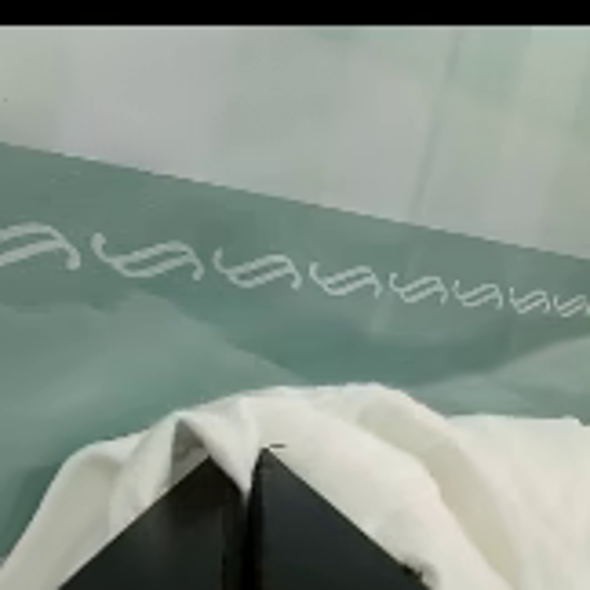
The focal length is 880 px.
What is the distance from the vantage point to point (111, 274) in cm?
18.7

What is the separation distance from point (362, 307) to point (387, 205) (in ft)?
0.097

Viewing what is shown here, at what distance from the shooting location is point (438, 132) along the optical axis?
256 mm

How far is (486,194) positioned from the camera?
0.925ft

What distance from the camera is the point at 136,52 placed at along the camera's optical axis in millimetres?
179

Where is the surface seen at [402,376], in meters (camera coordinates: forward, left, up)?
(0.274, -0.033, -0.026)

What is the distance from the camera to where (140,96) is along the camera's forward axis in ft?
0.598

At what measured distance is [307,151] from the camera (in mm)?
221

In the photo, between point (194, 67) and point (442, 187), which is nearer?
point (194, 67)

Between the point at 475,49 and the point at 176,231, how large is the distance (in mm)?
115

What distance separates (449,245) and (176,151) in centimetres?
11.2

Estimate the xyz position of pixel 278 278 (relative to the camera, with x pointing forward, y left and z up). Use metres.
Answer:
(0.224, 0.004, 0.004)

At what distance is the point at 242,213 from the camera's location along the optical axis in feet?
0.688

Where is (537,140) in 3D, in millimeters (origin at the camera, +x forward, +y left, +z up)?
(295, -80, 51)

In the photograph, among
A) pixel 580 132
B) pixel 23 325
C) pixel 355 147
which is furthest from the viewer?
pixel 580 132

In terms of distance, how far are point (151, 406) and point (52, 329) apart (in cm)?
3.4

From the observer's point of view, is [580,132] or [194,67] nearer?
[194,67]

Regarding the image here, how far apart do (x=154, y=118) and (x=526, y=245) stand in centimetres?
16.5

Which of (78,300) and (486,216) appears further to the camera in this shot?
(486,216)

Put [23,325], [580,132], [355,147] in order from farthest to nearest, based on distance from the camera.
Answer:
[580,132] > [355,147] > [23,325]

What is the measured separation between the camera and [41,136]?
0.168 m

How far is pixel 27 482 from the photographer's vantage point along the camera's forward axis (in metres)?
0.181
